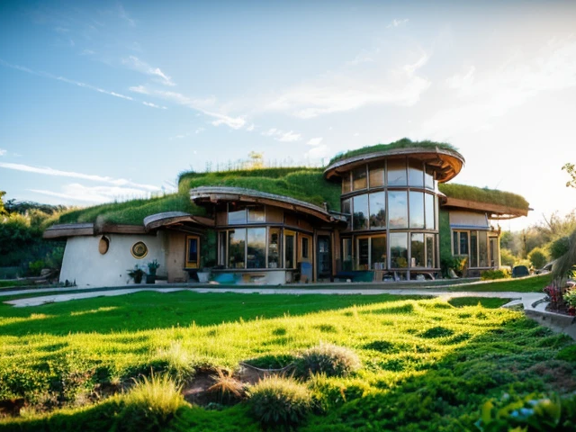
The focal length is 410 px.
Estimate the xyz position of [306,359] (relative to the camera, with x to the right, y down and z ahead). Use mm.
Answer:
(229, 1758, 4989)

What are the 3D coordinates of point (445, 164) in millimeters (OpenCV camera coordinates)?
(8121, -2664, 20726)

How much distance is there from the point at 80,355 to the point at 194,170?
24.0m

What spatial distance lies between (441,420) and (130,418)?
9.09 feet

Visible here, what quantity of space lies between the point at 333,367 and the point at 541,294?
25.6 feet

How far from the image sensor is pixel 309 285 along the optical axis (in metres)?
16.5

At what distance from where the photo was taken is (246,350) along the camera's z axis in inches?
231

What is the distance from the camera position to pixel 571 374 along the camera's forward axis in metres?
3.69

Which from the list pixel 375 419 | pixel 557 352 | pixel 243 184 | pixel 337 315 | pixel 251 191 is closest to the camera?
pixel 375 419

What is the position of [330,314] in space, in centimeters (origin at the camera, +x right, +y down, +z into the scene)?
(89, 204, 843)

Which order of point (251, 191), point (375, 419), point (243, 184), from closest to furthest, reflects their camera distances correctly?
point (375, 419), point (251, 191), point (243, 184)

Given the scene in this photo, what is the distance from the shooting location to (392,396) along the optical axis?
3.99 m

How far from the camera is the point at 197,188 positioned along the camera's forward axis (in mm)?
18623

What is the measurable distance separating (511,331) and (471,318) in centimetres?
152

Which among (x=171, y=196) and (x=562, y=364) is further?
(x=171, y=196)

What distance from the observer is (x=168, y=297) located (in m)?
13.4

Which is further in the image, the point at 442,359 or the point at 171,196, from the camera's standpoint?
the point at 171,196

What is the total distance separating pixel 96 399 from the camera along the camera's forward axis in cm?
448

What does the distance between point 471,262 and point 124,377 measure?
24.1m

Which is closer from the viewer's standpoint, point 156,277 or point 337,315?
point 337,315

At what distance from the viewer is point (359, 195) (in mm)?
20914

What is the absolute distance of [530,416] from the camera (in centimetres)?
243

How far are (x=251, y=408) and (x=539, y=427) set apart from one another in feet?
8.50
